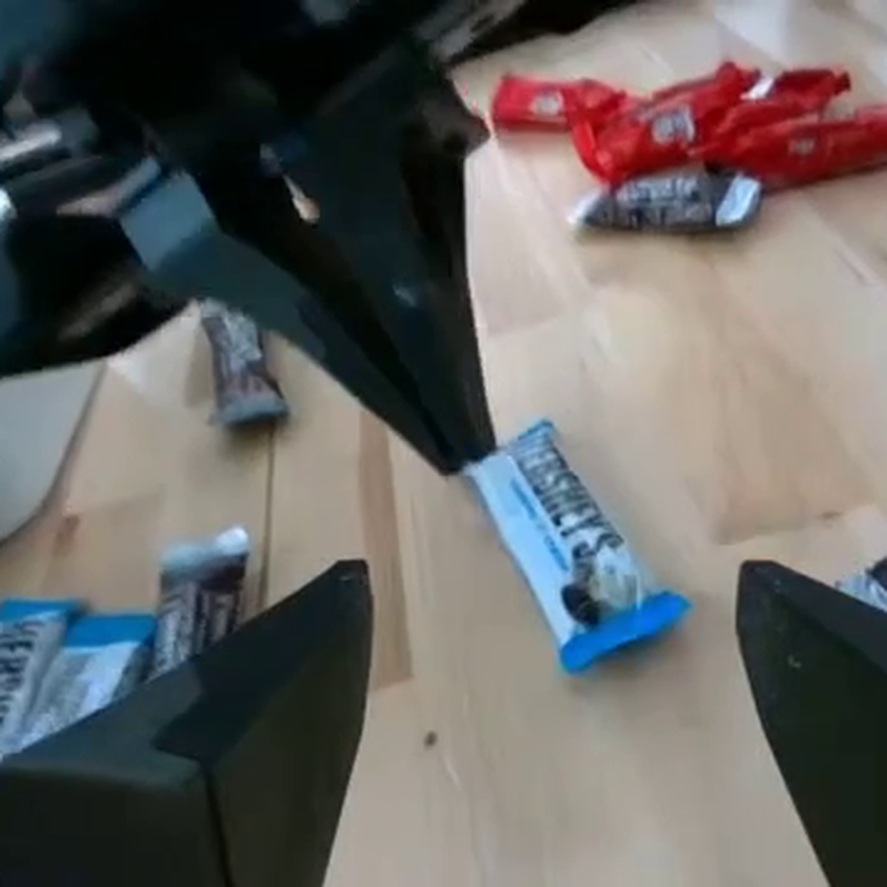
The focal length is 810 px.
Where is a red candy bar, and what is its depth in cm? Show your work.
Position in the image: (806, 149)
Endpoints: (815, 119), (830, 176)
Apparent size = √((830 - 815)² + (176 - 119)²) = 59 px
Physical size ≈ 2.3 cm
Distance from the camera = focal length · physical size / apparent size = 810 · 2.3 / 59 = 31.6 cm
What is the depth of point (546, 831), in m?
0.176
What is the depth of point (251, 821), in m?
0.066
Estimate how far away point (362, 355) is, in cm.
17.6
